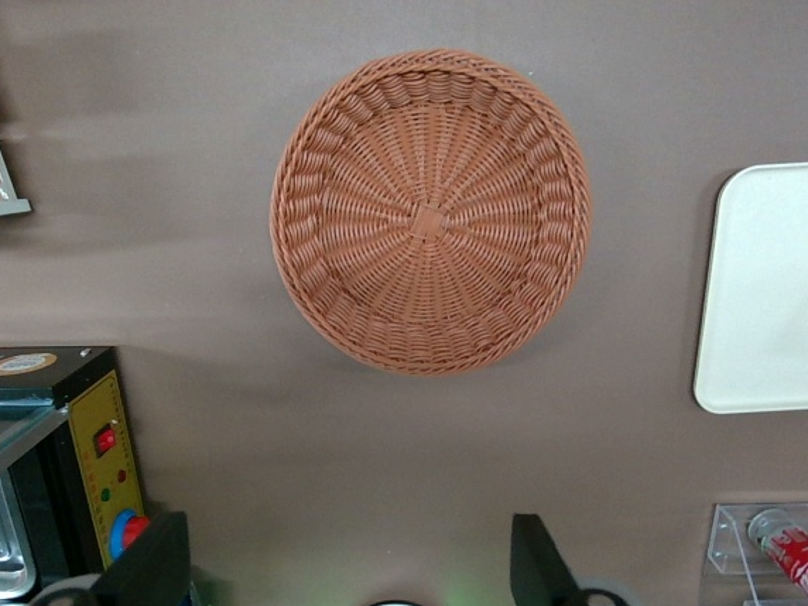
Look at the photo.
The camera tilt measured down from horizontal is 76°.
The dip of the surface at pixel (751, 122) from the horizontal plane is 0°.
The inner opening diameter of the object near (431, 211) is 27.5 centimeters.
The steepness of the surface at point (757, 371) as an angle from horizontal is 1°.
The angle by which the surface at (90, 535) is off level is 77°.
